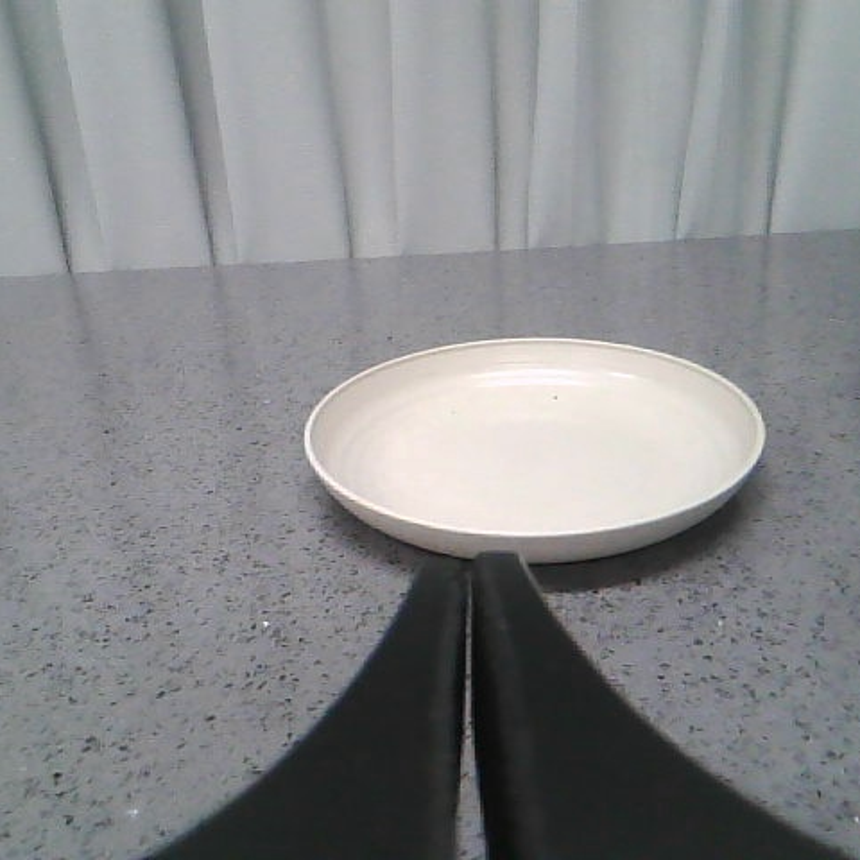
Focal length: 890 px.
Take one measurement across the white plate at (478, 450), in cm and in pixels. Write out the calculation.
Actual span ≈ 18.5 cm
Opposite edges: (307, 450), (760, 450)
Span in the image = 760 - 307 = 453 px
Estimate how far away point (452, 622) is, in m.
0.096
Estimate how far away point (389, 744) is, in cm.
7.4
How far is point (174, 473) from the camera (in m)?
0.420
